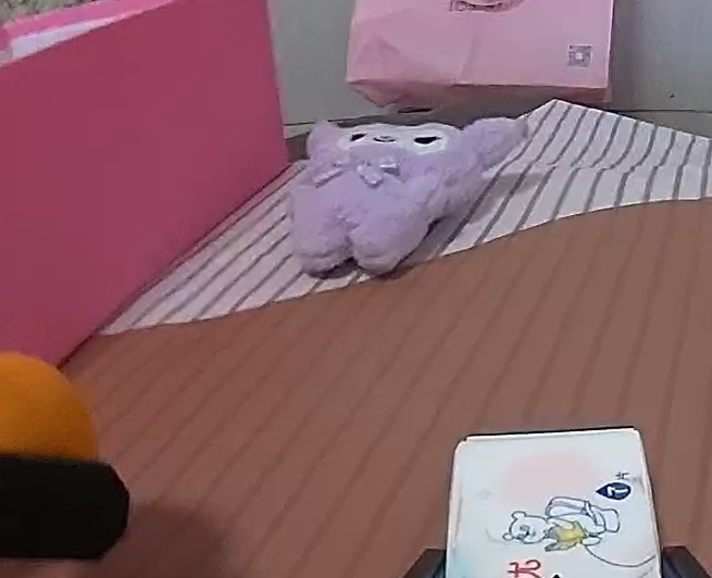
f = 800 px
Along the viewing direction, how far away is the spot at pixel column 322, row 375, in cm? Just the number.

25.7

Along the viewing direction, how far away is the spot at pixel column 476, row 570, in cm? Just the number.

13.2

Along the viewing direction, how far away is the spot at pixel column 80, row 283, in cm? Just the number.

30.1

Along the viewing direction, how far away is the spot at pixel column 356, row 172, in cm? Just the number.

32.7

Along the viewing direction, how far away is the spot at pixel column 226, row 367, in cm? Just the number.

27.2

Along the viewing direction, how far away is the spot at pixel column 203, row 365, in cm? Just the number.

27.4

